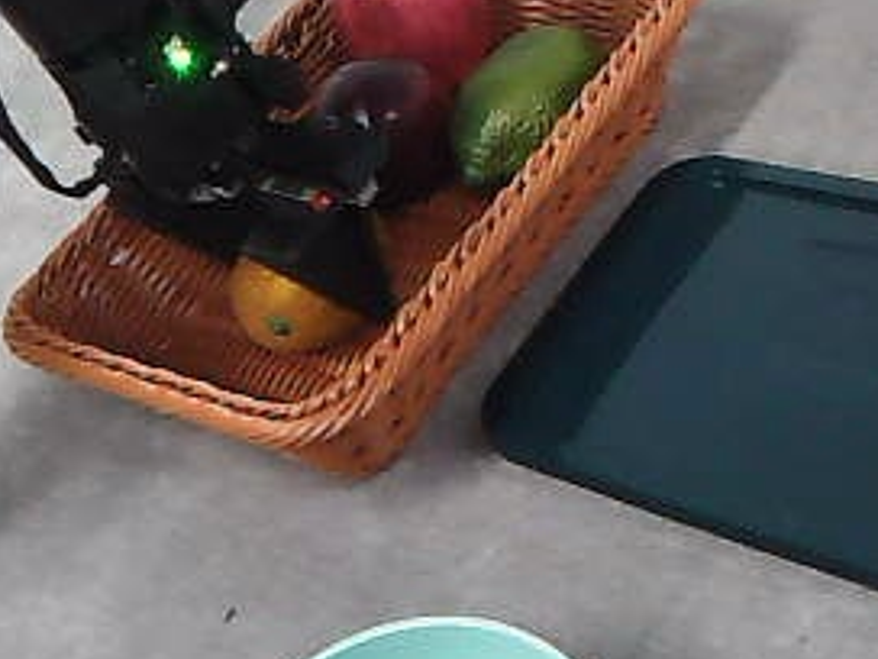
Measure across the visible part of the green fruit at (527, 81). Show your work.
Physical span ≈ 7.2 cm
Opposite edges: (460, 165), (570, 30)
Apparent span = √((570 - 460)² + (165 - 30)²) = 174 px
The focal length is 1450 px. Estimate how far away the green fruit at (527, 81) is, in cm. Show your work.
Depth = focal length · physical span / apparent span = 1450 · 7.2 / 174 = 60.0 cm
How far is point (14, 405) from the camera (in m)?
0.645
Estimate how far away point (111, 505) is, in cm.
57.8
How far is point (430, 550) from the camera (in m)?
0.507
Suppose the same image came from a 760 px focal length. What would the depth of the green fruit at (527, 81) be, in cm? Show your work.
Depth = focal length · physical span / apparent span = 760 · 7.2 / 174 = 31.4 cm
